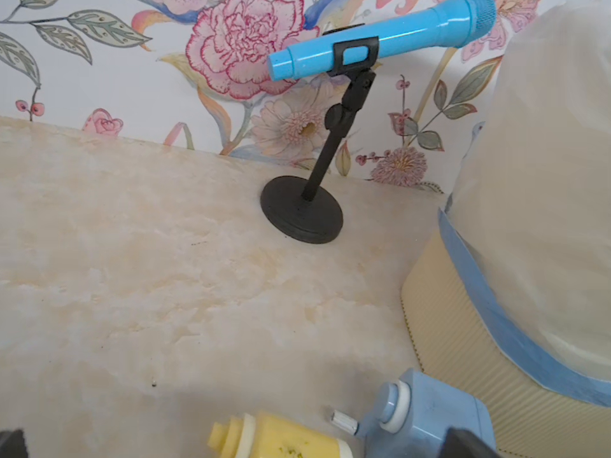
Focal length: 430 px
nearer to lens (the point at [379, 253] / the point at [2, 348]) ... point at [2, 348]
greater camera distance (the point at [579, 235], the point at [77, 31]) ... point at [77, 31]
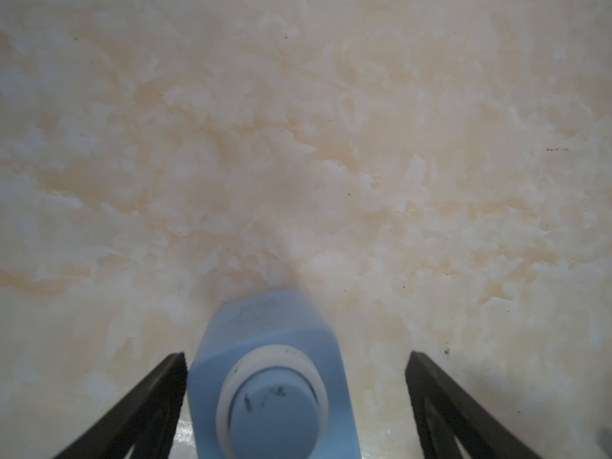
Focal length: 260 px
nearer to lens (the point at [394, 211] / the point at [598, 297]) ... point at [394, 211]
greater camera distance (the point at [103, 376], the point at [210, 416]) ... point at [103, 376]
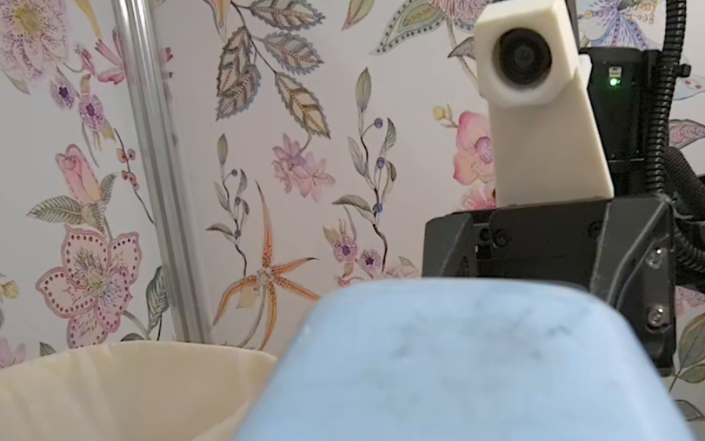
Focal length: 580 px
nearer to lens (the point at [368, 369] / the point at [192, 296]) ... point at [368, 369]
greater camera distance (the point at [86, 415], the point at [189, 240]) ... point at [189, 240]
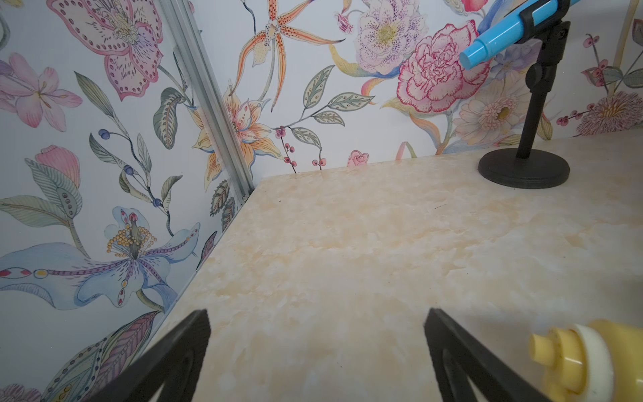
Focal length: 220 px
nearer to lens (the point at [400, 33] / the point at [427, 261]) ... point at [427, 261]
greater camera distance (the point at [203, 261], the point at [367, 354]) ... point at [203, 261]
